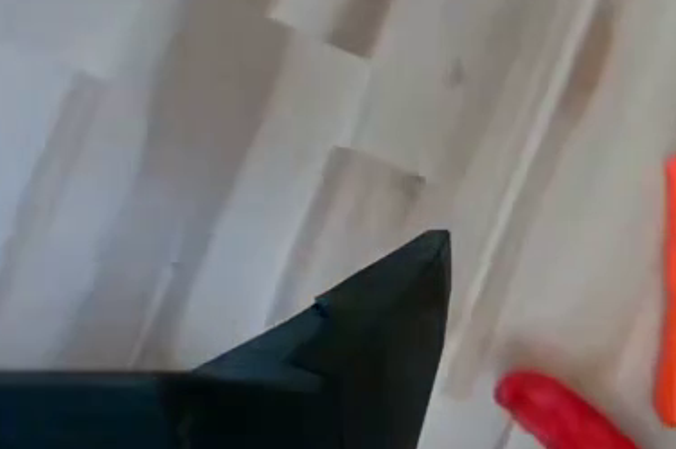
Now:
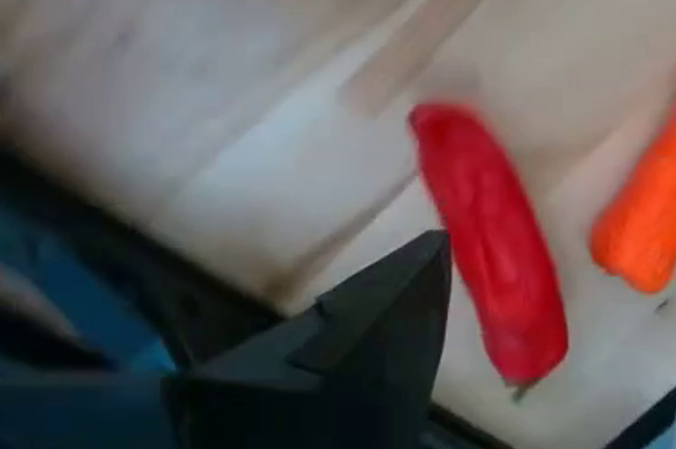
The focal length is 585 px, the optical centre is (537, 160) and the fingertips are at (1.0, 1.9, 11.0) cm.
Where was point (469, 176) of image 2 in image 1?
[551, 414]
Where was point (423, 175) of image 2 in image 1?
[520, 425]
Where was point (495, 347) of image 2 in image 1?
out of view
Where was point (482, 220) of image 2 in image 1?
[572, 438]
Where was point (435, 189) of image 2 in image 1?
[533, 432]
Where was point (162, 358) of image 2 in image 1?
out of view
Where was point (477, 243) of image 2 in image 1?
out of view
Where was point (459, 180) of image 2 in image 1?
[546, 419]
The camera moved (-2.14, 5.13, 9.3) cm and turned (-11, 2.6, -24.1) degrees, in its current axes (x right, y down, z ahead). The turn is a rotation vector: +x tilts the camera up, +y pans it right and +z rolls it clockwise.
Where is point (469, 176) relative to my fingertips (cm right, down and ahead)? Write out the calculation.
In image 1: (551, 414)
Lens distortion: small
Without the rotation = (551, 414) rotated by (11, -2.6, 24.1) degrees = (448, 272)
Parallax in y = 272 - 176 = 96 px
Pixels from centre = 272 - 160 = 112 px
Depth = (focal length * move down - pixels from centre * move ahead) / parallax = (585 * 5.13 - 112 * 9.3) / 96 = (3001.05 - 1041.6) / 96 = 1959.45 / 96 = 20.4 cm
Right of the camera = (x - centre x) * depth / focal length = (469 - 537) * 20.4 / 585 = -2.4 cm
Down from the camera = (y - centre y) * depth / focal length = (176 - 160) * 20.4 / 585 = 0.6 cm
From the fingertips = (right, down, depth) - fingertips = (-2.4, 0.6, 20.4) - (1.0, 1.9, 11.0) = (-3.4, -1.3, 9.4) cm
Between the fingers? no
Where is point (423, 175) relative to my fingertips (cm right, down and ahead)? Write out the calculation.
In image 1: (520, 425)
Lens distortion: small
Without the rotation = (520, 425) rotated by (11, -2.6, 24.1) degrees = (417, 270)
Parallax in y = 270 - 175 = 95 px
Pixels from centre = 270 - 160 = 110 px
Depth = (focal length * move down - pixels from centre * move ahead) / parallax = (585 * 5.13 - 110 * 9.3) / 95 = (3001.05 - 1023) / 95 = 1978.05 / 95 = 20.8 cm
Right of the camera = (x - centre x) * depth / focal length = (423 - 537) * 20.8 / 585 = -4.1 cm
Down from the camera = (y - centre y) * depth / focal length = (175 - 160) * 20.8 / 585 = 0.5 cm
From the fingertips = (right, down, depth) - fingertips = (-4.1, 0.5, 20.8) - (1.0, 1.9, 11.0) = (-5.1, -1.4, 9.8) cm
Between the fingers? no
